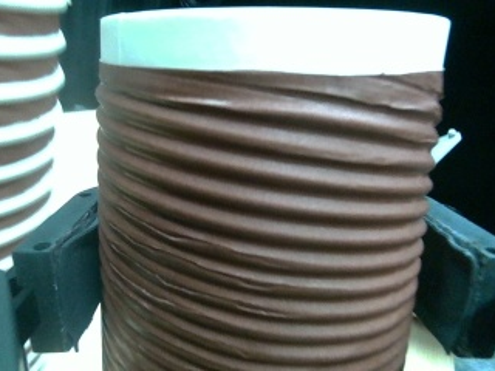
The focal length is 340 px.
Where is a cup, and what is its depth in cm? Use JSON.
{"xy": [268, 209], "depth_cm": 5.1}
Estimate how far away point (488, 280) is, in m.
0.065
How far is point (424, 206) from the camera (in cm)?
6.2
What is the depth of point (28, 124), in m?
0.121
